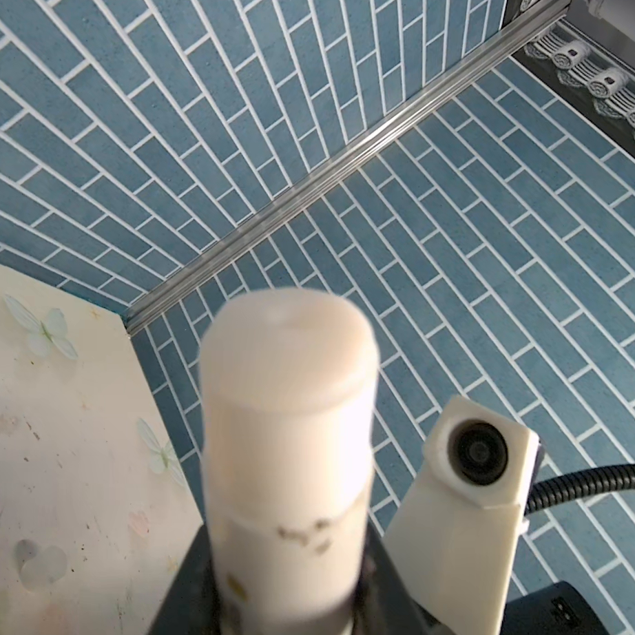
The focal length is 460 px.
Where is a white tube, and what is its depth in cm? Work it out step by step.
Pixel: (302, 543)
Edge pixels: (203, 468), (372, 468)
Size in the image = 372 - 203 = 169 px
Physical size ≈ 2.3 cm
Depth = focal length * physical size / size in the image = 460 * 2.3 / 169 = 6.3 cm
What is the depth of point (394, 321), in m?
0.74
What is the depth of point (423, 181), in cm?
79.9
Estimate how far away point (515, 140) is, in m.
0.78
